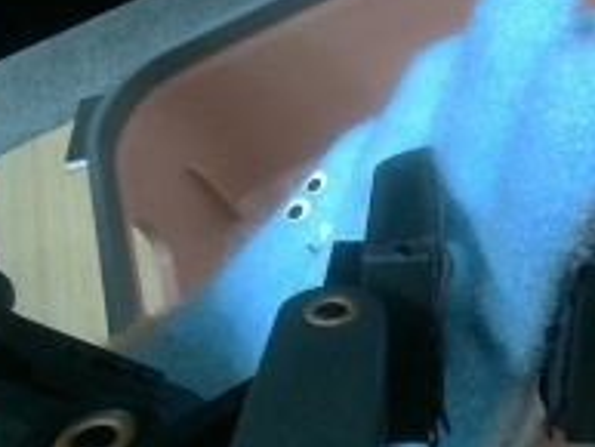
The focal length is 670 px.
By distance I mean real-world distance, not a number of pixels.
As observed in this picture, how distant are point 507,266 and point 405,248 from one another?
1.5cm

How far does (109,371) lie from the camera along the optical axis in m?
0.10

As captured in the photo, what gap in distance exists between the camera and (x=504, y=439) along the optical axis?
0.277ft

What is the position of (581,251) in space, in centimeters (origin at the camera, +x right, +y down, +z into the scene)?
(3.3, 0.3, 7.4)

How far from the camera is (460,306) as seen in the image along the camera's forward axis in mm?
86

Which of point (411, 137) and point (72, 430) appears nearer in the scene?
point (72, 430)

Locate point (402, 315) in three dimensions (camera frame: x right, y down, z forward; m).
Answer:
(0.012, 0.010, 0.074)

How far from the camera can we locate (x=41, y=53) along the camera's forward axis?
1.41 meters

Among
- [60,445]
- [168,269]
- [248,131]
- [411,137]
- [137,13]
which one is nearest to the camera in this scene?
[60,445]

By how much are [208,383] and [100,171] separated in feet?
0.47

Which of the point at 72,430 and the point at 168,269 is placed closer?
the point at 72,430

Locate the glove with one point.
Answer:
[531, 69]

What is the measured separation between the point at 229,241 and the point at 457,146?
223 millimetres

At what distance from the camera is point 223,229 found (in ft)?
1.00

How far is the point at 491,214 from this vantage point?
84 millimetres

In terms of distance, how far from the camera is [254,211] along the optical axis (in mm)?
312

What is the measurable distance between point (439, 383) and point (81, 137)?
341mm

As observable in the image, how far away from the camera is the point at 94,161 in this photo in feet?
0.79
